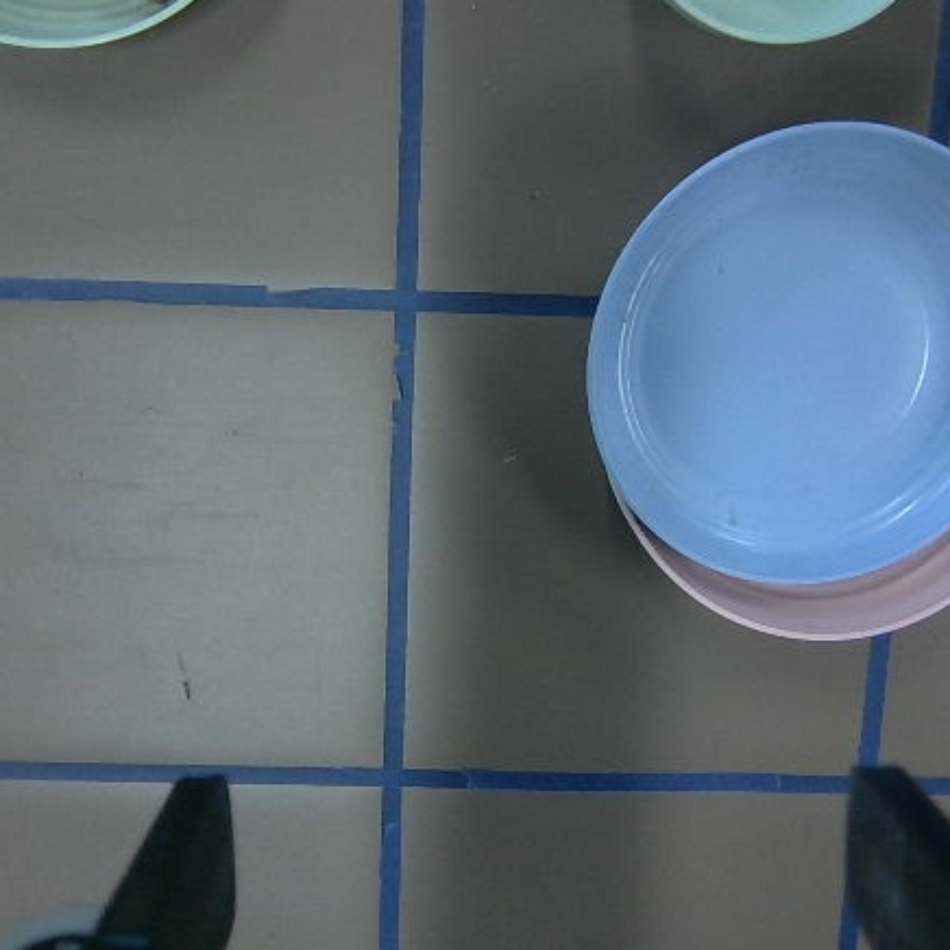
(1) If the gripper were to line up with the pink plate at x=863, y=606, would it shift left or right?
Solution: My answer: right.
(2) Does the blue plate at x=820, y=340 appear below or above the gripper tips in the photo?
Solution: In the photo, the blue plate at x=820, y=340 is above the gripper tips.
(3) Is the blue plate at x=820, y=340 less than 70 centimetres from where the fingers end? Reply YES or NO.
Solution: YES
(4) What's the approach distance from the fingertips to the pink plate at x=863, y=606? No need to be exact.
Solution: The pink plate at x=863, y=606: 12 inches.
